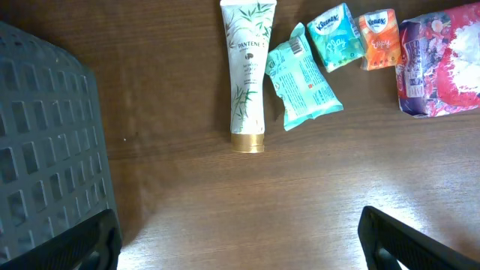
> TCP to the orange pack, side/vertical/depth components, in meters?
right 0.19 metres, up 0.07 metres, forward 0.29 metres
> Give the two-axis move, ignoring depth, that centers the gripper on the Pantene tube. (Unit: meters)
right 0.01 metres, up 0.07 metres
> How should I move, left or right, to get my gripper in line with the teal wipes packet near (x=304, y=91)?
right
